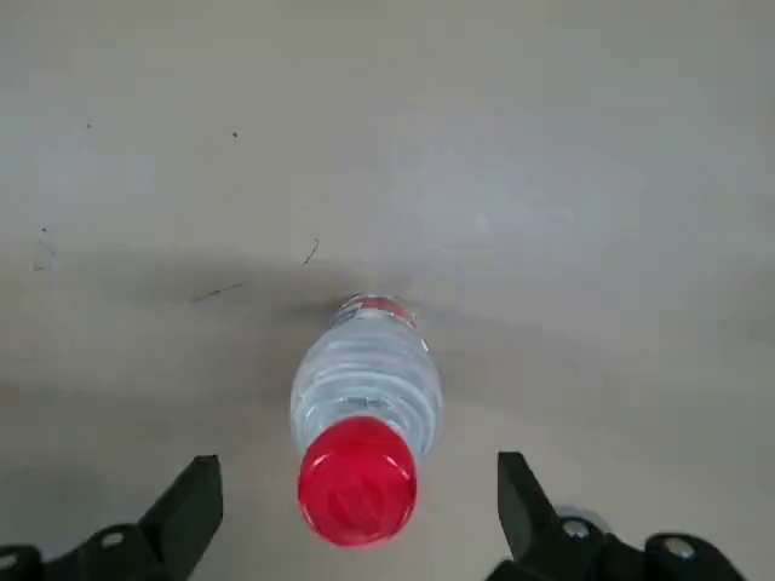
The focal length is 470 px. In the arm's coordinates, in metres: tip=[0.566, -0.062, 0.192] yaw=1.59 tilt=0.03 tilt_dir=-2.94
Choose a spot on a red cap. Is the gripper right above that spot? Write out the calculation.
Red cap: at (356, 477)
Spot straight below the gripper: (363, 456)
Error right in the image ≈ 0.000 m
Error up in the image ≈ 0.008 m, ignoring height (the point only appears below the landing spot because of the viewpoint)
Image right, in the arm's axes = (cos(yaw), sin(yaw)) = (cos(1.59), sin(1.59)) = (-0.019, 1.000)
Image up, in the arm's axes = (-sin(yaw), cos(yaw)) = (-1.000, -0.019)
Move = error right * image right + error up * image up = 0.000 * (-0.019, 1.000) + 0.008 * (-1.000, -0.019) = (-0.008, 0.000) m
Goal = tip + move = (0.566, -0.062) + (-0.008, 0.000) = (0.558, -0.062) m
Length of the move = sqrt((-0.008)^2 + 0.000^2) = 0.008 m
Lined up (within 0.02 m)? 0.008 < 0.02, so yes
